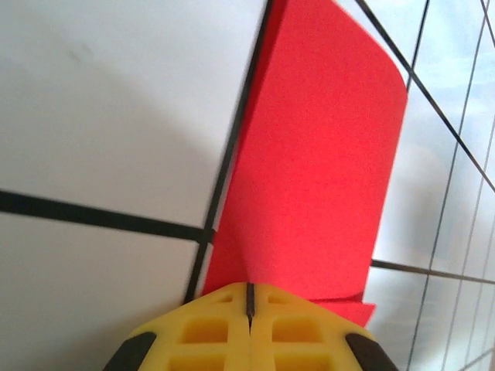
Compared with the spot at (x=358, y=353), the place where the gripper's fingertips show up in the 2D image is higher.
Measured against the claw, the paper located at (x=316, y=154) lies right.
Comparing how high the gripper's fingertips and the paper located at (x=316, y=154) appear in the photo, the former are lower.
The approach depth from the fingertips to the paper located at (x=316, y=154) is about 3.6 cm.
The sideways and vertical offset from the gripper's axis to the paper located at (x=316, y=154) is 2.4 cm right and 3.4 cm up.
